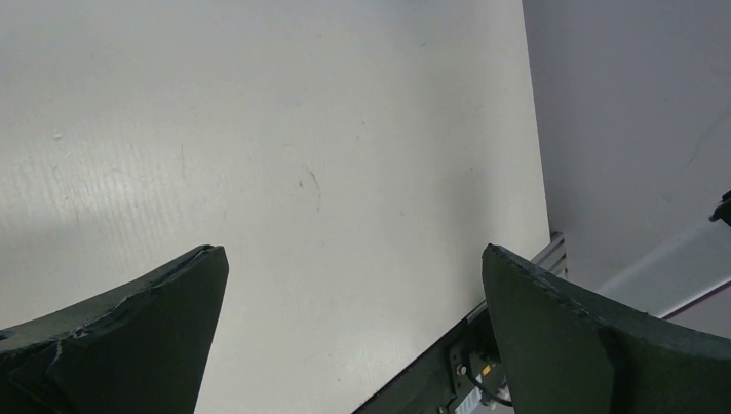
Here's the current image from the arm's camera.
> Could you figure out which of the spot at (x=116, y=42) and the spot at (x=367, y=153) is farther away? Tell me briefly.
the spot at (x=367, y=153)
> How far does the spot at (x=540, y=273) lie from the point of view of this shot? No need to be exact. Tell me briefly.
Maybe 11 centimeters.
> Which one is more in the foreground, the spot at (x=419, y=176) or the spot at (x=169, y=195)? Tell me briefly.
The spot at (x=169, y=195), it seems.
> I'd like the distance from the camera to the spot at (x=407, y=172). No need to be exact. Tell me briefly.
Somewhere near 50 centimeters.
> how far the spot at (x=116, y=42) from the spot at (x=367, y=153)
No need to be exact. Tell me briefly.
Best guess: 25 centimeters.
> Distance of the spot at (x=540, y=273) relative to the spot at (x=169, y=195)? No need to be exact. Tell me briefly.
approx 27 centimeters
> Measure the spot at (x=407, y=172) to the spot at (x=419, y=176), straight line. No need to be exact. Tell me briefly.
approx 2 centimeters
